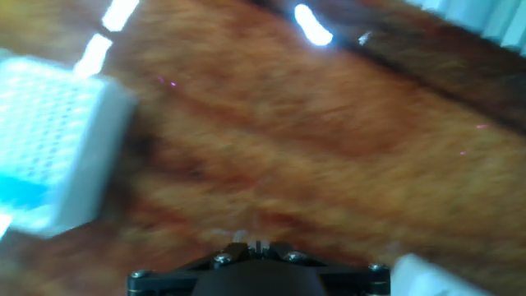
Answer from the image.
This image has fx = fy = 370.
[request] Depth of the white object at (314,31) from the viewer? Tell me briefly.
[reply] Looks like 13.4 in.
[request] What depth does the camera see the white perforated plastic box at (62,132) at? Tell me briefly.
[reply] I'd estimate 11.1 in.
